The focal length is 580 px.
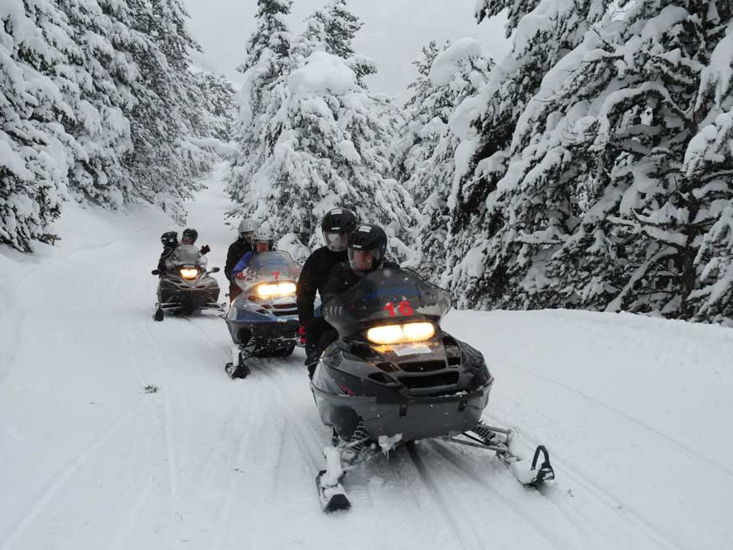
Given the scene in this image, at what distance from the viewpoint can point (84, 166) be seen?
1007 inches

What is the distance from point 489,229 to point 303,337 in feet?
19.7

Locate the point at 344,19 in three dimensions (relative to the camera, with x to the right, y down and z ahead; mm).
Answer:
(-1019, -12018, 27311)

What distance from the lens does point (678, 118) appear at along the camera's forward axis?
867 centimetres

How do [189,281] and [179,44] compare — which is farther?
[179,44]

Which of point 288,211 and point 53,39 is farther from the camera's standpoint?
point 288,211

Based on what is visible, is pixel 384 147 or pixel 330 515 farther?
pixel 384 147

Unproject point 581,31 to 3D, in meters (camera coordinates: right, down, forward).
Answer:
(3.46, -3.91, 9.35)

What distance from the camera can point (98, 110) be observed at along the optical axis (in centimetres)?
2404

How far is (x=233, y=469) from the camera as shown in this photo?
451 centimetres

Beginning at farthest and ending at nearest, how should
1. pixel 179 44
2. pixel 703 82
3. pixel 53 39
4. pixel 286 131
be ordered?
pixel 179 44
pixel 286 131
pixel 53 39
pixel 703 82

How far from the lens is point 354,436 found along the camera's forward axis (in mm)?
4183

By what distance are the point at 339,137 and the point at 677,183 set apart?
1126 centimetres

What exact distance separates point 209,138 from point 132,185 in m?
10.1

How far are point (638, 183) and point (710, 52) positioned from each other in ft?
6.79

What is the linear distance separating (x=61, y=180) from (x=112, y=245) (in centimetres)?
1138

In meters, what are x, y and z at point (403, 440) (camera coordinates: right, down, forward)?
(0.26, 1.16, 4.07)

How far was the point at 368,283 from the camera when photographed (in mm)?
4492

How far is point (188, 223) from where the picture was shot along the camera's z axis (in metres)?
37.5

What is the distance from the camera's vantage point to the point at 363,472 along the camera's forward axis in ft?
14.6

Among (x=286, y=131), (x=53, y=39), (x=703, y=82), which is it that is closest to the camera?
(x=703, y=82)

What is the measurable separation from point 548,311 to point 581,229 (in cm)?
140

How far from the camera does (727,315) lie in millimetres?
7902
